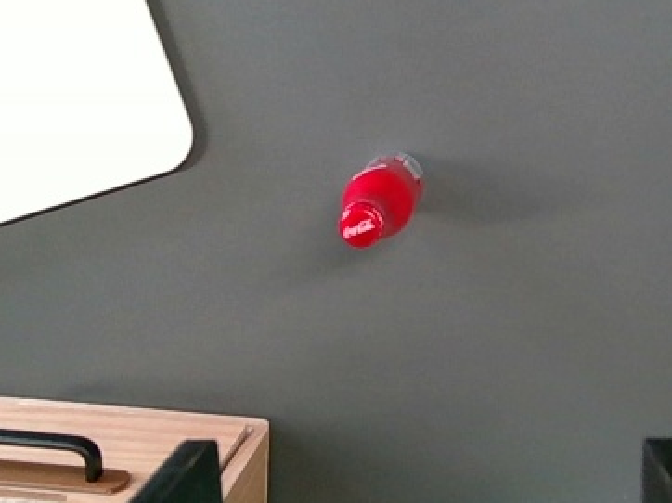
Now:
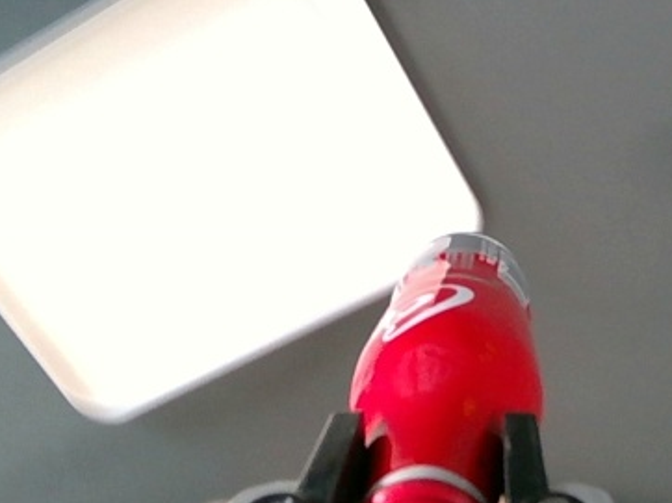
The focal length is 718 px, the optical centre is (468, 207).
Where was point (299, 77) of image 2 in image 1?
[64, 0]
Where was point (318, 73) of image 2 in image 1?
[80, 0]
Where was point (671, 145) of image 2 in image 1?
[359, 114]
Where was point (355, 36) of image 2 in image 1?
out of view
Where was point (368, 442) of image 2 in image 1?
on the gripper
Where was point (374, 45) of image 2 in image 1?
out of view
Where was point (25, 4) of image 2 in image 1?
out of view
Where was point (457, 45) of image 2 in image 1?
out of view
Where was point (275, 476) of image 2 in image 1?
out of view
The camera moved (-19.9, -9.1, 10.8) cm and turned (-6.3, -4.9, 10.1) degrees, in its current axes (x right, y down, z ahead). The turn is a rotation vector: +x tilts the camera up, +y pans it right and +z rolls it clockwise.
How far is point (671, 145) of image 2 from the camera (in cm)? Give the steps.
In image 1: (359, 114)
Lens distortion: small
With the camera's turn undone = (359, 114) rotated by (6.3, 4.9, -10.1) degrees = (398, 50)
Shift in x = 398 - 671 = -273 px
Pixels from centre = 398 - 468 = -70 px
Depth = (focal length * move right - pixels from centre * move ahead) / shift = (718 * (-19.9) - (-70) * 10.8) / (-273) = (-14288.2 - (-756)) / (-273) = -13532.2 / (-273) = 49.6 cm
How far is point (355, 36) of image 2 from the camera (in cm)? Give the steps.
In image 1: out of view, so can't triangulate
Depth: about 47.7 cm
